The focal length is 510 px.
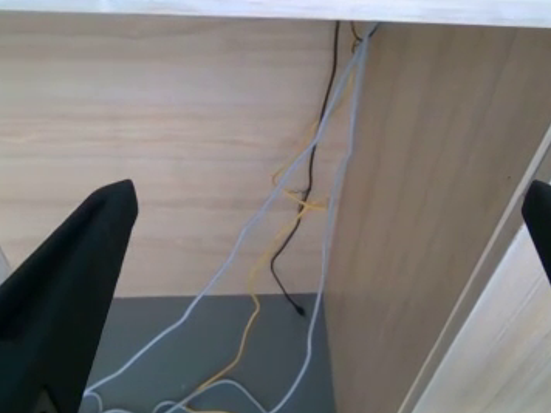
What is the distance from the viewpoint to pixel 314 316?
3.871 feet

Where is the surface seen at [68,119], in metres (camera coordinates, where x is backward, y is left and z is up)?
(-0.872, 0.350, 0.146)

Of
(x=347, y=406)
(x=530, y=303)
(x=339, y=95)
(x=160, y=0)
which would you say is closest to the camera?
(x=160, y=0)

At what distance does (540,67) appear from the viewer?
32.3 centimetres

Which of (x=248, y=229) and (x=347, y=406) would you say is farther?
(x=248, y=229)

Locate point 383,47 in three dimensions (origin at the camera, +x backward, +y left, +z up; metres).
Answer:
(-0.674, -0.142, 0.211)

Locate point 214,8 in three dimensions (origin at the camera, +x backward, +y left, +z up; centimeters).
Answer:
(-22.6, 2.7, 8.7)

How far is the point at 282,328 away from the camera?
45.76 inches

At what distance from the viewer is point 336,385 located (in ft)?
3.411

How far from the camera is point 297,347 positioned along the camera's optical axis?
3.729 feet

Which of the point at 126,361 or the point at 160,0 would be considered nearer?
the point at 160,0

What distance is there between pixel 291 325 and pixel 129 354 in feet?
1.201

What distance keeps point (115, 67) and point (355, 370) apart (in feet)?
2.089

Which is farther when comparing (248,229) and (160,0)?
(248,229)

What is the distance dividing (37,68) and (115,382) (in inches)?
25.76

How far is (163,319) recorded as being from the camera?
1.175m

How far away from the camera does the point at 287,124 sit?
882mm

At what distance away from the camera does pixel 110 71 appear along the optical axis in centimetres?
80.9

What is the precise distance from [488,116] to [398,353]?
34.1cm

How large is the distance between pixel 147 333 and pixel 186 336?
89 mm

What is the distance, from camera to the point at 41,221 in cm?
104.5

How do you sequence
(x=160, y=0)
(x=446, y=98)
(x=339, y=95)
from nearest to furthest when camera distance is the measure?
(x=160, y=0) < (x=446, y=98) < (x=339, y=95)

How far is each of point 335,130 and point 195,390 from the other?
0.621 metres
